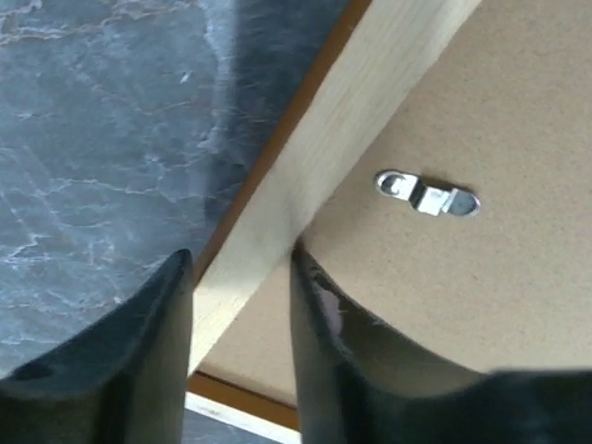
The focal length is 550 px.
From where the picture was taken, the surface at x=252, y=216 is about 13.0 cm away.
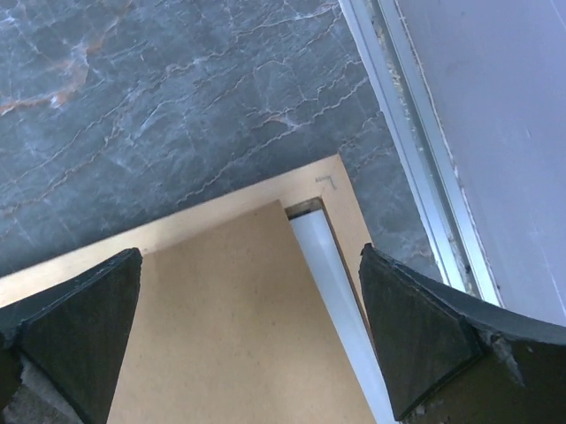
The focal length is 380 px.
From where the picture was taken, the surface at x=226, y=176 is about 19.0 cm away.
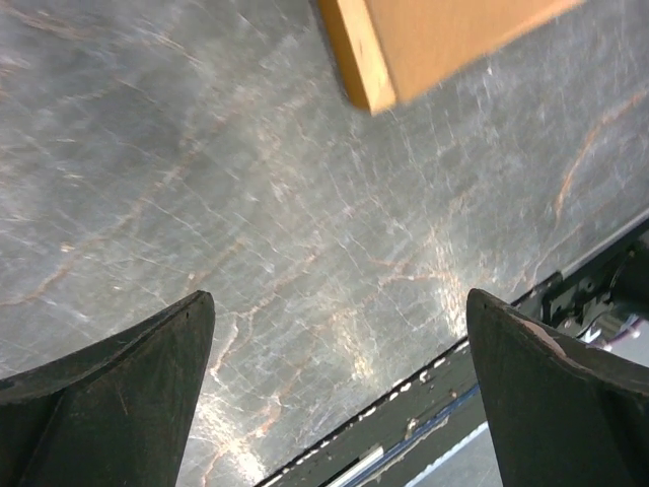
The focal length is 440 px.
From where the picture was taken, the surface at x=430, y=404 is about 36.3 cm away.
